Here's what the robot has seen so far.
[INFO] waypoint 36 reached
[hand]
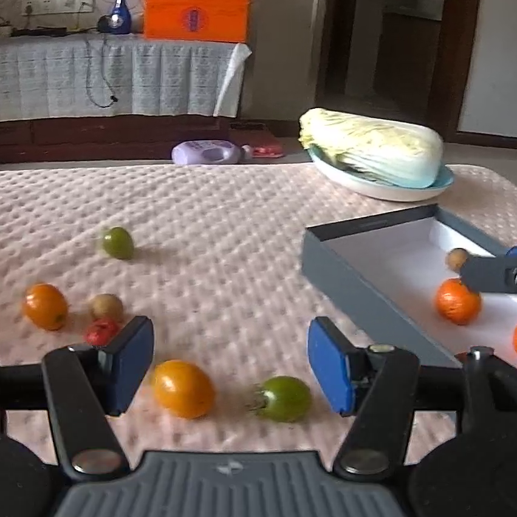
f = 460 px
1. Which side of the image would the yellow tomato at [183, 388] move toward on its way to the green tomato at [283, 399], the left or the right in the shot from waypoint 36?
right
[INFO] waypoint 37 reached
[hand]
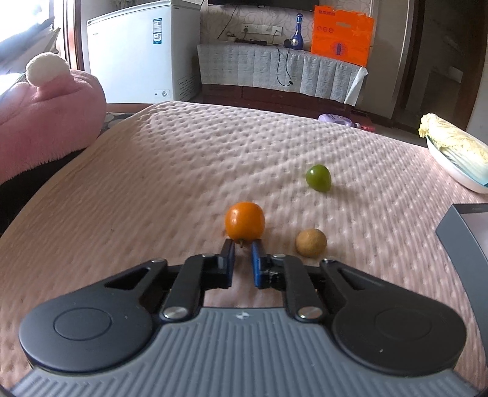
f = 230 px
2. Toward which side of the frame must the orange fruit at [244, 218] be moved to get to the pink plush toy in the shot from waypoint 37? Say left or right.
left
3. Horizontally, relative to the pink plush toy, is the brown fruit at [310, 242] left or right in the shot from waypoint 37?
right
